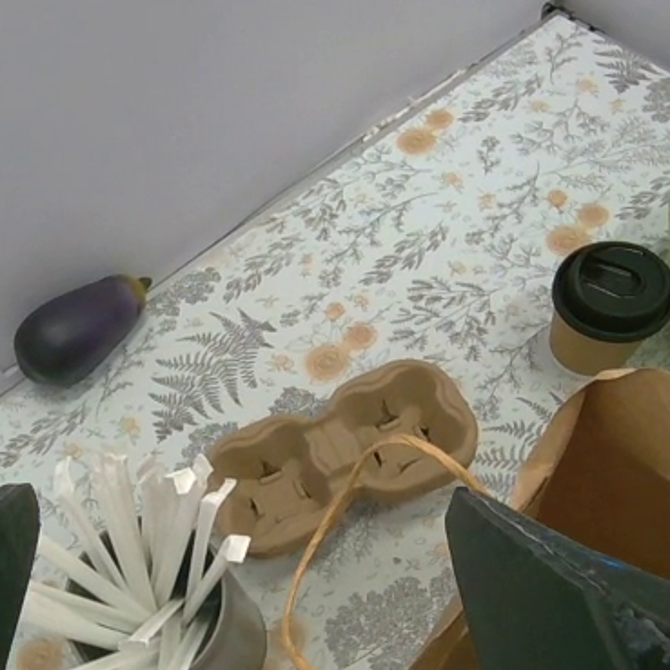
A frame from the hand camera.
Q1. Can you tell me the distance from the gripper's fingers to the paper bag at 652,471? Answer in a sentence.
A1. From the end effector fingertips to the paper bag at 652,471 it is 24.1 centimeters.

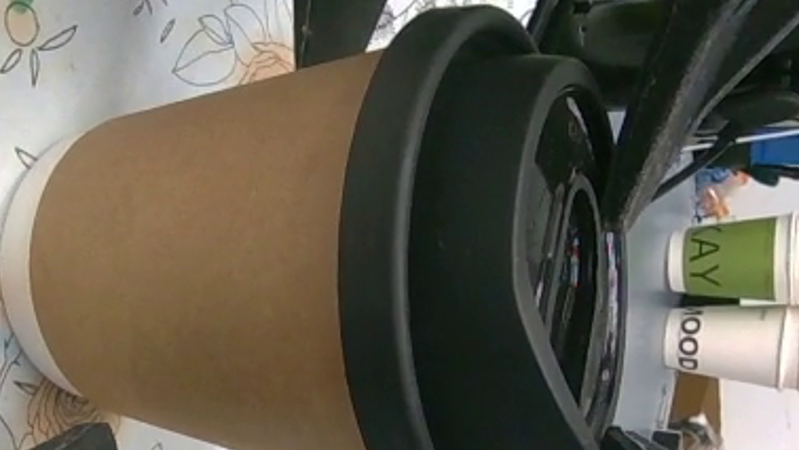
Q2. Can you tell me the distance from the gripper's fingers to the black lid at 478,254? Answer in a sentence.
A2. From the end effector fingertips to the black lid at 478,254 it is 5.4 centimeters.

